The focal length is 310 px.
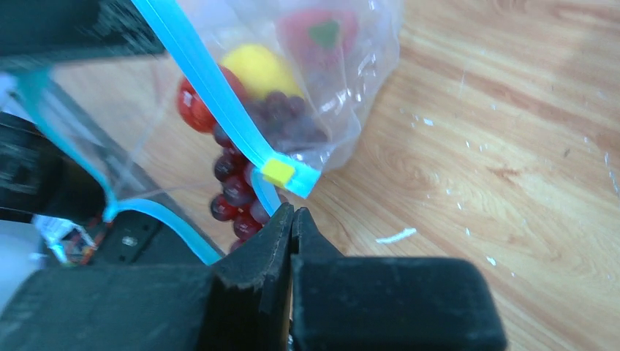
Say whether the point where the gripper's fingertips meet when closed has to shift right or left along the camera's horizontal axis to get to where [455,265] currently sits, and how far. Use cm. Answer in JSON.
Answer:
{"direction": "right", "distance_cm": 2.2}

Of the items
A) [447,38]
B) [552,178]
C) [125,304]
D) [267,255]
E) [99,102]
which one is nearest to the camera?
[125,304]

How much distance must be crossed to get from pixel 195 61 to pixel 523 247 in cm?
25.1

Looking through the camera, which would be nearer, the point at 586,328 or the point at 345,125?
the point at 586,328

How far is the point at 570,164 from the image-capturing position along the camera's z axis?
23.7 cm

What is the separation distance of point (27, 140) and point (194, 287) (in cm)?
31.9

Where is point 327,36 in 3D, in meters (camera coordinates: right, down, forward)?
(0.021, -0.138, 0.316)

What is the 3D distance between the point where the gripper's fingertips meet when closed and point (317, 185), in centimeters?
14.6

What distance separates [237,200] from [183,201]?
0.569ft

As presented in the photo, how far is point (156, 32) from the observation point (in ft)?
0.36

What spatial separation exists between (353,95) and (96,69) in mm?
389

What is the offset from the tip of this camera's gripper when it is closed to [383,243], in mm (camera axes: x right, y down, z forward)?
(70, 40, 112)

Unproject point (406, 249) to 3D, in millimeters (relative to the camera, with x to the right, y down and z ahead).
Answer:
(81, 62, 254)

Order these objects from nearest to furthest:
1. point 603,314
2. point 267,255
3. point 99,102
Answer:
1. point 267,255
2. point 603,314
3. point 99,102

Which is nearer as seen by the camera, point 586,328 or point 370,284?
point 370,284

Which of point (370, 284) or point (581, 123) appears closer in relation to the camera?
point (370, 284)

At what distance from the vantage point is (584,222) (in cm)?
22.3

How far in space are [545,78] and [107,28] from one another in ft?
1.02

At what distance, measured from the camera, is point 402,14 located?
32.3 centimetres

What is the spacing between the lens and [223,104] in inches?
5.05

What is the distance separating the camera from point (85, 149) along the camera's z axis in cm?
40.4

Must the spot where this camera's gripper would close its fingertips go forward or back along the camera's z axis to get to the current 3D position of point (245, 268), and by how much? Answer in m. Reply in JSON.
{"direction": "back", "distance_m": 0.073}

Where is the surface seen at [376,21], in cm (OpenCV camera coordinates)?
(7.2, -15.7, 32.3)

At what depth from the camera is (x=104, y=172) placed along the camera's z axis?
1.250ft

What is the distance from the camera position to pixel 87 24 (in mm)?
106

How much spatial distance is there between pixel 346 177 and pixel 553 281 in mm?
170

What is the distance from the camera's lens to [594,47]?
0.26 m
